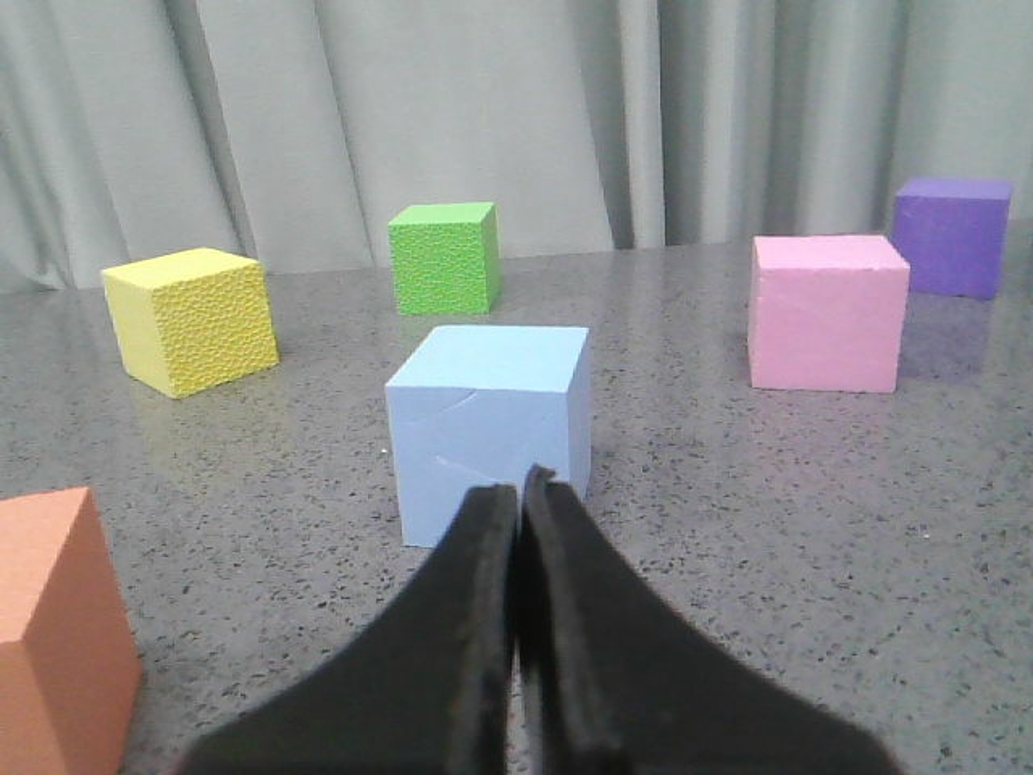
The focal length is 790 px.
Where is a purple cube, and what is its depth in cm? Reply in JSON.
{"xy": [948, 218], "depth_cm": 47.4}
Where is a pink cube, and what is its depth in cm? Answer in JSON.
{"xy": [827, 294], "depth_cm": 35.6}
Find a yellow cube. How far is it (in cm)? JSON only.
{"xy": [191, 318], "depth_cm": 40.3}
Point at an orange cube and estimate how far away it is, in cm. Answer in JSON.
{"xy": [70, 662], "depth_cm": 17.2}
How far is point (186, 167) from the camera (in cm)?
59.6
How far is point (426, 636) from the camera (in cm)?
7.5
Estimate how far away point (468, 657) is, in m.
0.07
